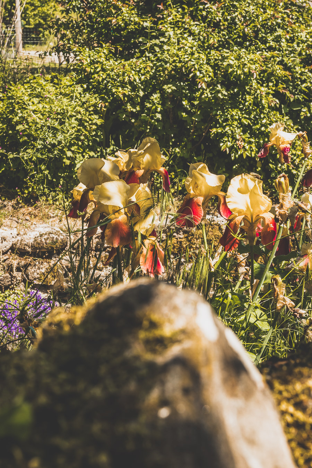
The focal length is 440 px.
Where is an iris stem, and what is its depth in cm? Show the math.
Pixel: (262, 279)
Edges: (240, 336), (283, 223)
Size in pixels = √((283 − 240)² + (336 − 223)²) = 121 px
Physical size ≈ 20.1 cm
Depth = focal length × physical size / size in pixels = 440 × 20.1 / 121 = 73.1 cm
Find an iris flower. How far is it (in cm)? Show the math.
Pixel: (248, 212)
Edges: (246, 174), (250, 242)
Size in pixels = √((250 − 246)² + (242 − 174)²) = 68 px
Physical size ≈ 11.6 cm
Depth = focal length × physical size / size in pixels = 440 × 11.6 / 68 = 75.1 cm
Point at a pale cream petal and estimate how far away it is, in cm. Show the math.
Pixel: (247, 197)
Edges: (233, 178), (260, 214)
Size in pixels = √((260 − 233)² + (214 − 178)²) = 45 px
Physical size ≈ 7.8 cm
Depth = focal length × physical size / size in pixels = 440 × 7.8 / 45 = 76.3 cm
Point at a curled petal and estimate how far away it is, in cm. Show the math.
Pixel: (231, 234)
Edges: (226, 251), (237, 216)
Size in pixels = √((237 − 226)² + (251 − 216)²) = 37 px
Physical size ≈ 6.6 cm
Depth = focal length × physical size / size in pixels = 440 × 6.6 / 37 = 78.5 cm
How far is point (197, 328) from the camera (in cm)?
41.7
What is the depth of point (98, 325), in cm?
42.4
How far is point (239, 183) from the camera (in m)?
0.760
